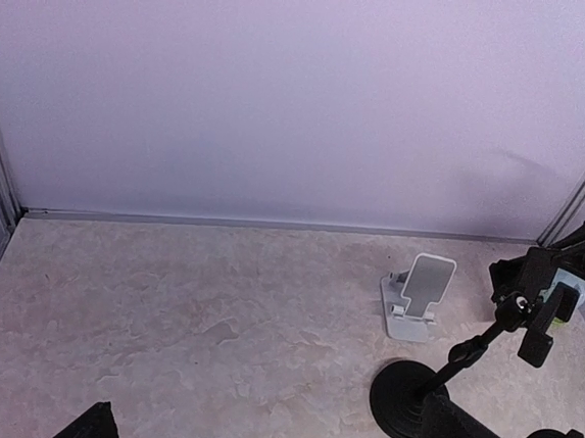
Q: my fingertips and the white folding stand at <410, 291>, less than 0.71 meters apart?
Options: No | Yes
A: Yes
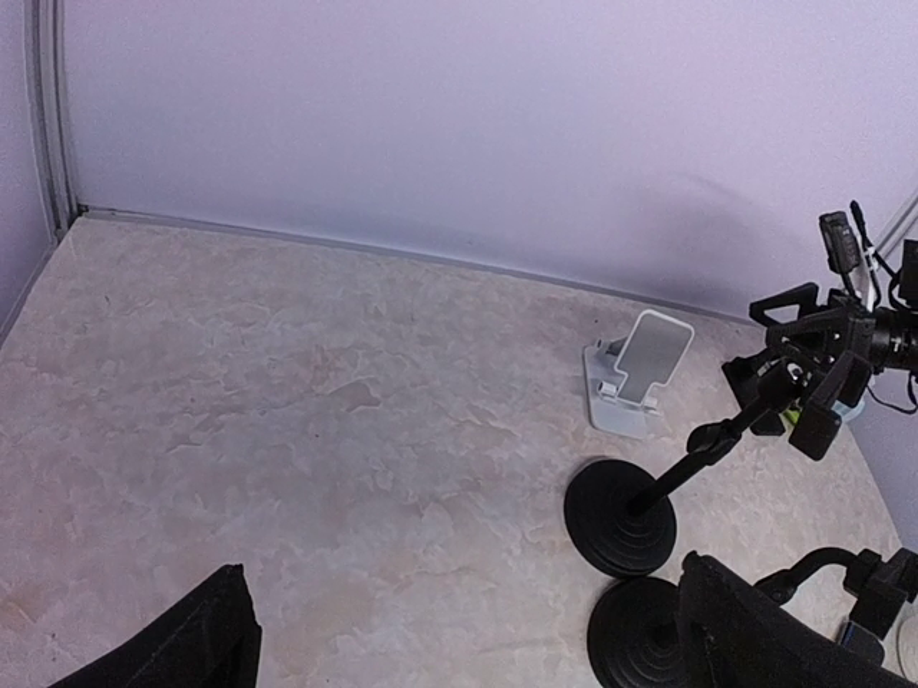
Q: my fingertips and the black round-base phone stand at <633, 641>, less than 0.58 meters apart?
Options: No | Yes
A: Yes
